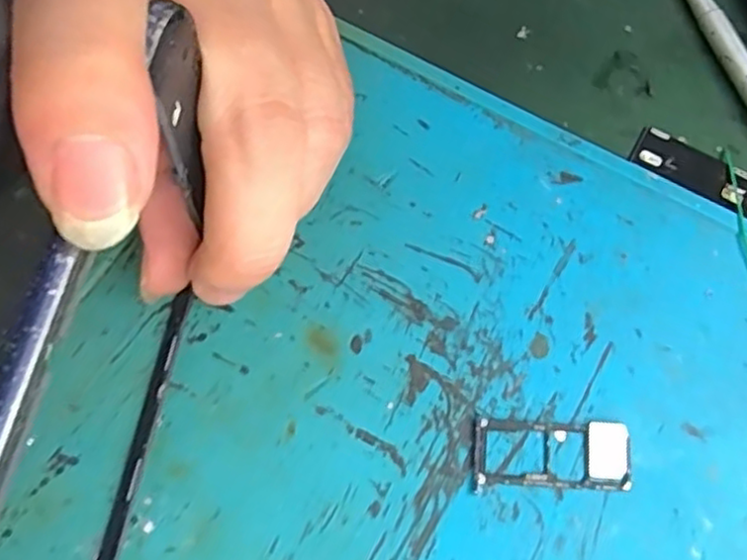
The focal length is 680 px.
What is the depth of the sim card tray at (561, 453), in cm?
16.5
